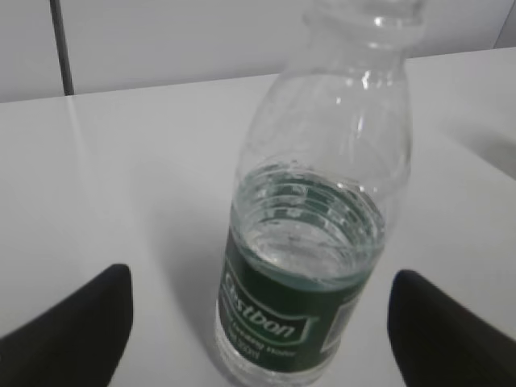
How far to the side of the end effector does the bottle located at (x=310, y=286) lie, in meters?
0.015 right

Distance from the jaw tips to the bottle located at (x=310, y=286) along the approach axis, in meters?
0.006

